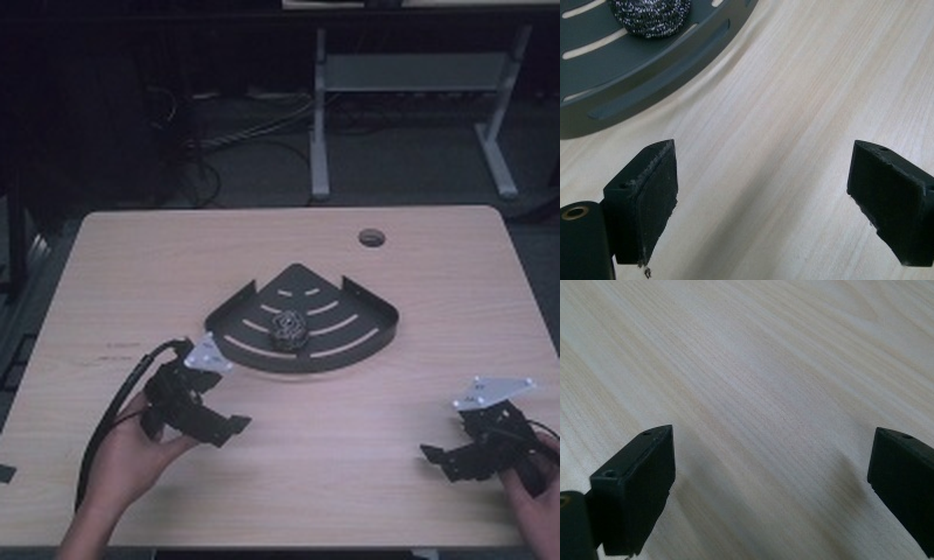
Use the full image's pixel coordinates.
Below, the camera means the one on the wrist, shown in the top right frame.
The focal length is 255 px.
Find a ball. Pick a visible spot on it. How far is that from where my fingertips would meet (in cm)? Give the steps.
Where the fingertips would meet: pixel (762, 157), depth ~ 11.4 cm
Ball: pixel (650, 17), depth ~ 17.5 cm
Forward = object depth - fingertip depth = 17.5 - 11.4 = 6.1 cm
Right of the fingertips ~ -7.3 cm
Down from the fingertips ~ -9.3 cm
Straight-line distance = sqrt(forward**2 + right**2 + down**2) = sqrt(6.1**2 + (-7.3)**2 + (-9.3)**2) = 13.3 cm
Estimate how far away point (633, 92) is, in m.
0.168
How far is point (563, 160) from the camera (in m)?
0.169
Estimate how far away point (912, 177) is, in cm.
7.0
